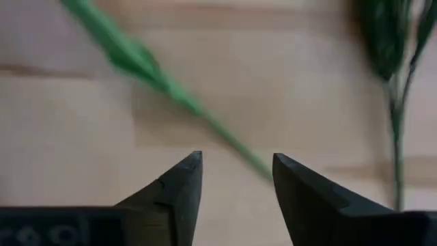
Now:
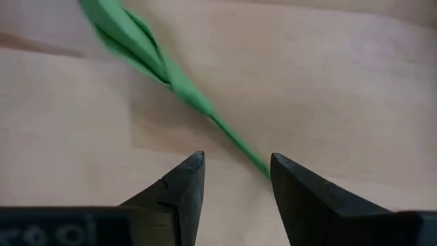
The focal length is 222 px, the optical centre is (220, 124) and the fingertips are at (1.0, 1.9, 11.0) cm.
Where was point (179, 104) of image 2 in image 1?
[174, 108]
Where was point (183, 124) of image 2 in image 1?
[179, 123]
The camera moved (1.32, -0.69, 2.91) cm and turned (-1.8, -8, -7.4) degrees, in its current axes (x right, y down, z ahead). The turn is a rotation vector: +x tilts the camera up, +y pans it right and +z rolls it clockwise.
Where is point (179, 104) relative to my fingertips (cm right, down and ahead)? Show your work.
Same point in image 1: (174, 108)
Lens distortion: small
With the camera's turn undone = (174, 108) rotated by (1.8, 8, 7.4) degrees = (208, 98)
Disparity in x = 208 - 179 = 29 px
Pixels from centre = 208 - 220 = -12 px
Depth = (focal length * move right - pixels from centre * move ahead) / disparity = (222 * 1.32 - (-12) * 2.91) / 29 = (293.04 - (-34.92)) / 29 = 327.96 / 29 = 11.3 cm
Right of the camera = (x - centre x) * depth / focal length = (179 - 220) * 11.3 / 222 = -2.1 cm
Down from the camera = (y - centre y) * depth / focal length = (104 - 124) * 11.3 / 222 = -1.0 cm
From the fingertips = (right, down, depth) - fingertips = (-2.1, -1.0, 11.3) - (1.0, 1.9, 11.0) = (-3.1, -2.9, 0.3) cm
Is that point where the fingertips would close? no
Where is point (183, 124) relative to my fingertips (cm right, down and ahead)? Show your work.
Same point in image 1: (179, 123)
Lens distortion: small
With the camera's turn undone = (179, 123) rotated by (1.8, 8, 7.4) degrees = (211, 113)
Disparity in x = 211 - 183 = 28 px
Pixels from centre = 211 - 220 = -9 px
Depth = (focal length * move right - pixels from centre * move ahead) / disparity = (222 * 1.32 - (-9) * 2.91) / 28 = (293.04 - (-26.19)) / 28 = 319.23 / 28 = 11.4 cm
Right of the camera = (x - centre x) * depth / focal length = (183 - 220) * 11.4 / 222 = -1.9 cm
Down from the camera = (y - centre y) * depth / focal length = (124 - 124) * 11.4 / 222 = 0.0 cm
From the fingertips = (right, down, depth) - fingertips = (-1.9, 0.0, 11.4) - (1.0, 1.9, 11.0) = (-2.9, -1.9, 0.4) cm
Is that point where the fingertips would close? maybe
